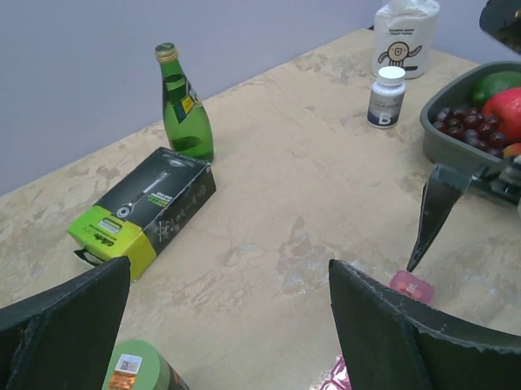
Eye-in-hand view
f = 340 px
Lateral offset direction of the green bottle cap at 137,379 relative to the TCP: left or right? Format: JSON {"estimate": "left"}
